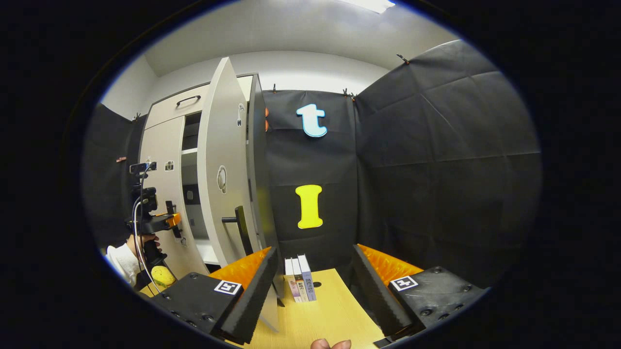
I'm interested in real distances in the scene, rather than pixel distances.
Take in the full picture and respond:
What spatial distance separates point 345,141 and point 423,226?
80.5 cm

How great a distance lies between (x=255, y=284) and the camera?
0.076m

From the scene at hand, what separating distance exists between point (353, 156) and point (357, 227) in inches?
23.72

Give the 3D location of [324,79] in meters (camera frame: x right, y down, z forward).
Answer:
(0.116, -0.987, 1.111)

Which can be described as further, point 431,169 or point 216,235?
point 431,169

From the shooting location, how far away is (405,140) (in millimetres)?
656

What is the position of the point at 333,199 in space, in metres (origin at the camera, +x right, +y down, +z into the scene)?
(0.146, 0.164, 1.048)

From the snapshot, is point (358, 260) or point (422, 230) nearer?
point (358, 260)

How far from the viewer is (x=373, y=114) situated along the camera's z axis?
0.878 m

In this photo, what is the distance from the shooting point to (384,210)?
832 millimetres

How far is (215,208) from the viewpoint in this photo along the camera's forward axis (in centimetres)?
19.9

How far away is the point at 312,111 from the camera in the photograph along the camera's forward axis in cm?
100.5

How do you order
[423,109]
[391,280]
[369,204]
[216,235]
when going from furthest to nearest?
[369,204] → [423,109] → [216,235] → [391,280]

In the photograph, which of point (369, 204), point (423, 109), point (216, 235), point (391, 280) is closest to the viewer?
point (391, 280)

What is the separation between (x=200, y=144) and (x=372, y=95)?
1053 mm

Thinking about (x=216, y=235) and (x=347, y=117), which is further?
(x=347, y=117)

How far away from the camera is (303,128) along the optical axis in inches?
39.18

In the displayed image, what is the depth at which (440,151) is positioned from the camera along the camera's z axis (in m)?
0.466

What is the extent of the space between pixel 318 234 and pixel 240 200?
80.5cm

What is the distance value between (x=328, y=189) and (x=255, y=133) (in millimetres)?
684

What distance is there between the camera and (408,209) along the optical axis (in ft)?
2.149

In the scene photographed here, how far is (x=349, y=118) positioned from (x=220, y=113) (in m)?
1.057

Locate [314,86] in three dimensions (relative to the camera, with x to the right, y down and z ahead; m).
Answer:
(0.025, -0.856, 1.078)
